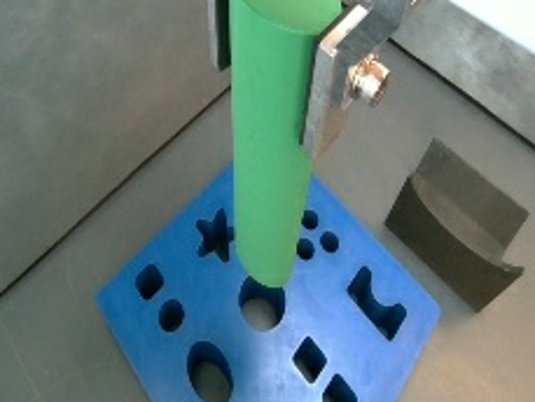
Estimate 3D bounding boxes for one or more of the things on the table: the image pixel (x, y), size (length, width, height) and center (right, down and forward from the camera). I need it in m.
black curved block: [459, 223], [0.117, 0.111, 0.062], [0.219, -0.001, 0.424] m

